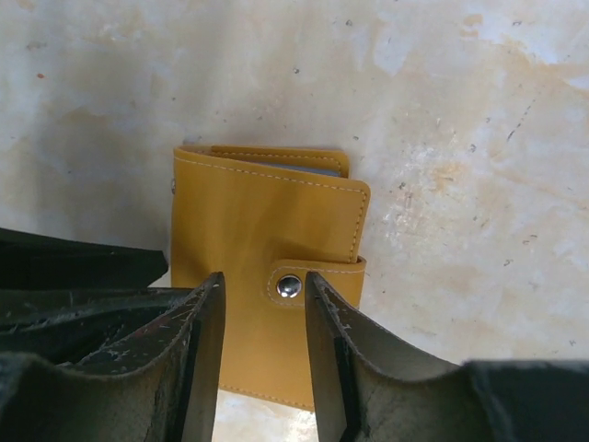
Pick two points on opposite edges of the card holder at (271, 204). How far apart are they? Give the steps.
Actual size: about 11.1 cm
Edges: (264, 398), (272, 147)
Size in pixels = sqrt((272 - 264)^2 + (398 - 147)^2) = 251 px
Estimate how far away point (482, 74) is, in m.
0.15
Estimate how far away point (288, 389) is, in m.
0.18
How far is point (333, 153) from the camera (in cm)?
16.4
